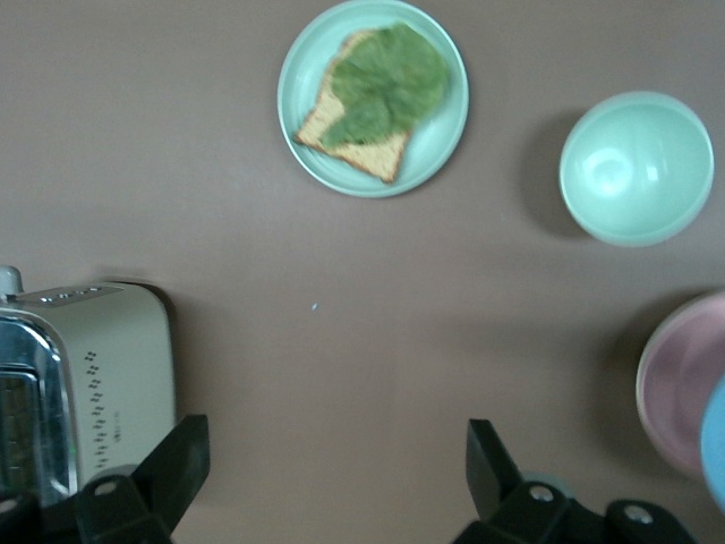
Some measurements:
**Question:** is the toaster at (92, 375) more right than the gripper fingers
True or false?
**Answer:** false

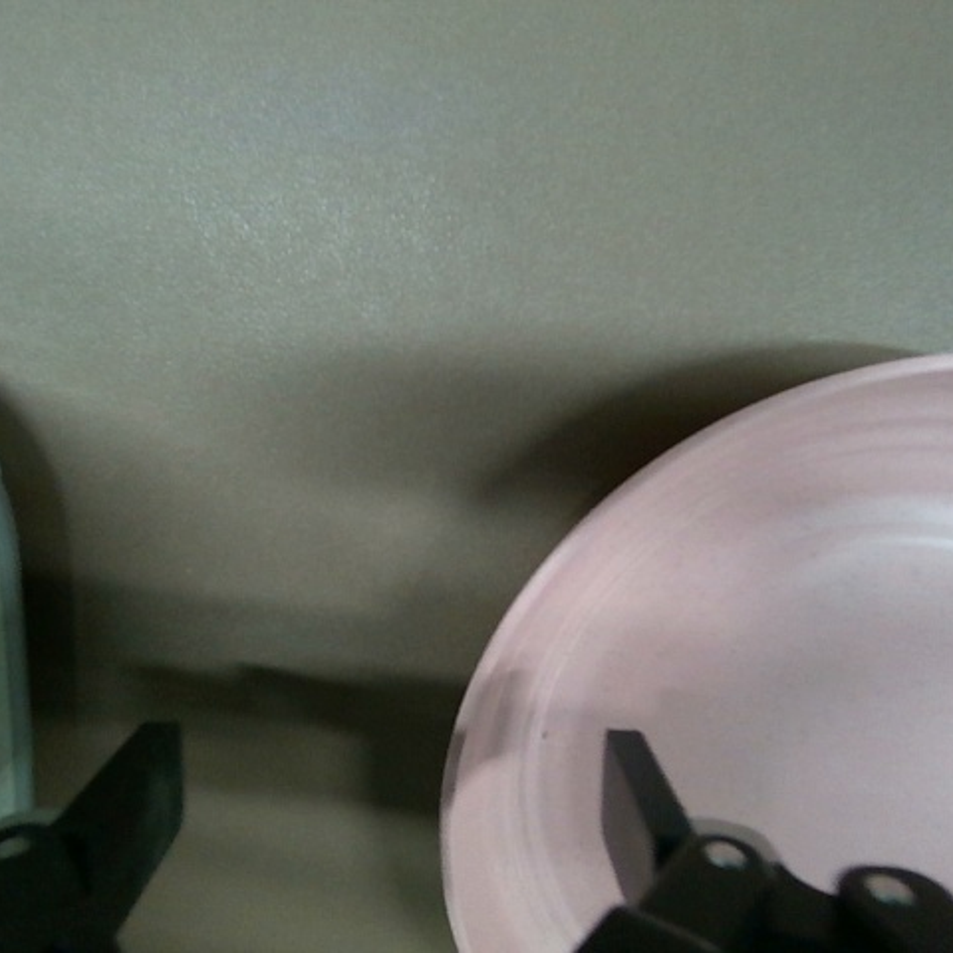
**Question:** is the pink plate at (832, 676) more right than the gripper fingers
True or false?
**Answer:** true

